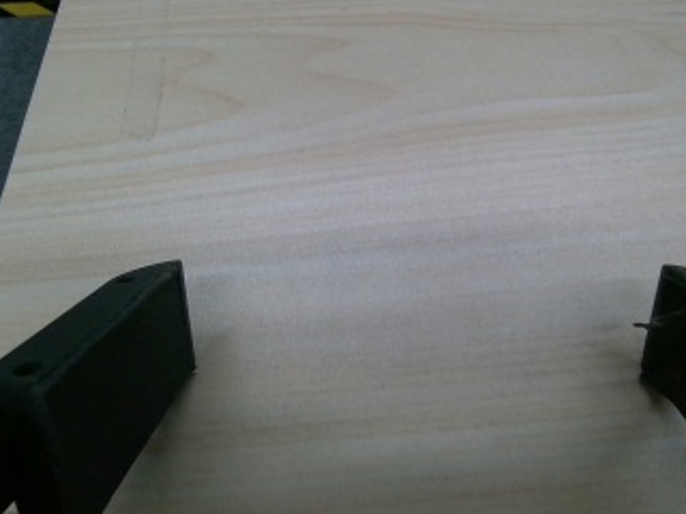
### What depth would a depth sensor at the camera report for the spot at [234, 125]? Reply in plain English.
The spot at [234, 125] lies at roughly 12.6 cm from the camera.

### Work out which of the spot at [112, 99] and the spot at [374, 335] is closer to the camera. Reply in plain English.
Of the spot at [112, 99] and the spot at [374, 335], the shallower in depth is the spot at [374, 335].

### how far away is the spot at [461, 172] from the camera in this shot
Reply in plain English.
The camera sees the spot at [461, 172] at a depth of 11.5 cm.

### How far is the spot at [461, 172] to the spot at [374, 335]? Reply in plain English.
The distance separating the spot at [461, 172] and the spot at [374, 335] is roughly 4.8 cm.

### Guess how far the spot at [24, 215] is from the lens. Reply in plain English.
The estimated depth of the spot at [24, 215] from the camera is 11.9 cm.

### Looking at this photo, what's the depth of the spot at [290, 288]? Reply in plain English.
Measured from the camera, the spot at [290, 288] is 10.5 cm away.

